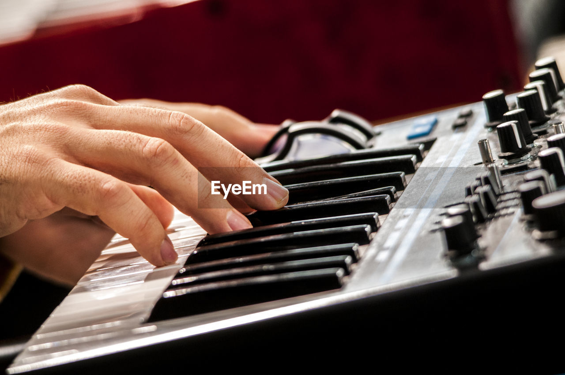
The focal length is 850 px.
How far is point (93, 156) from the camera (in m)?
0.43
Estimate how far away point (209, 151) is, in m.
0.43
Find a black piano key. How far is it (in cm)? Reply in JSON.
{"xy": [243, 292], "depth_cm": 34.5}
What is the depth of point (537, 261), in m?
0.30
